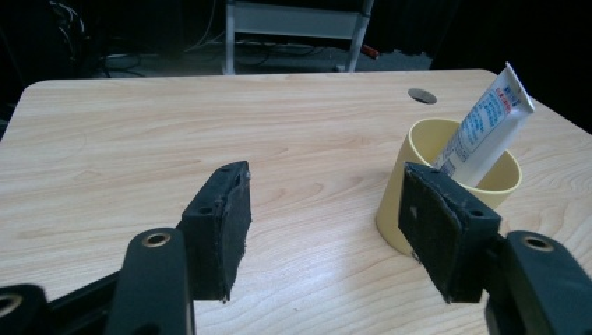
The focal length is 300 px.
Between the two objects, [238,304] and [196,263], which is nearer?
[196,263]

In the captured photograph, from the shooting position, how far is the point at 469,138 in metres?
0.210

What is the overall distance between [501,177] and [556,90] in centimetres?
95.2

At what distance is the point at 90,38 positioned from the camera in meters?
1.407

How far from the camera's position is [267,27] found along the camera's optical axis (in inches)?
60.20

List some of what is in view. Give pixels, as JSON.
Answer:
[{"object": "mug", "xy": [395, 205]}]

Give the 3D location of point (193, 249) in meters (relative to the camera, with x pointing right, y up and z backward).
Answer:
(-0.024, -0.020, -0.072)

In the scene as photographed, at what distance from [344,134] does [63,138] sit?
312mm

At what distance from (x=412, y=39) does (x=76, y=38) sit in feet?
6.775

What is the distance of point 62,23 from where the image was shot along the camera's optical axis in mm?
1227

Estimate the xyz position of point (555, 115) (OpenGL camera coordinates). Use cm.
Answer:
(46.4, 9.3, -53.4)

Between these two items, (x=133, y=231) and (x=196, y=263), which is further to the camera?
(x=133, y=231)

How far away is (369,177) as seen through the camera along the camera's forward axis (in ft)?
1.112

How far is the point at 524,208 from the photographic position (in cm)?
34.2

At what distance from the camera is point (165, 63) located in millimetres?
1616

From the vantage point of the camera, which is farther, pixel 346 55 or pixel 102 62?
pixel 346 55

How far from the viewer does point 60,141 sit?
303 mm

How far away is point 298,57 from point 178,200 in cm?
182.1
